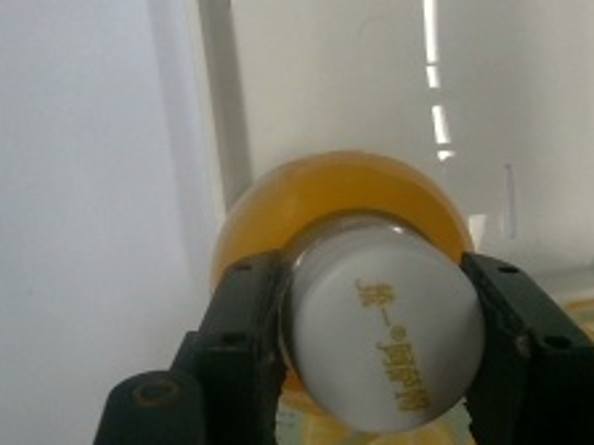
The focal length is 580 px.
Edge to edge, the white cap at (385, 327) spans 3.1 centimetres.
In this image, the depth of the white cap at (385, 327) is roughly 8.9 centimetres.
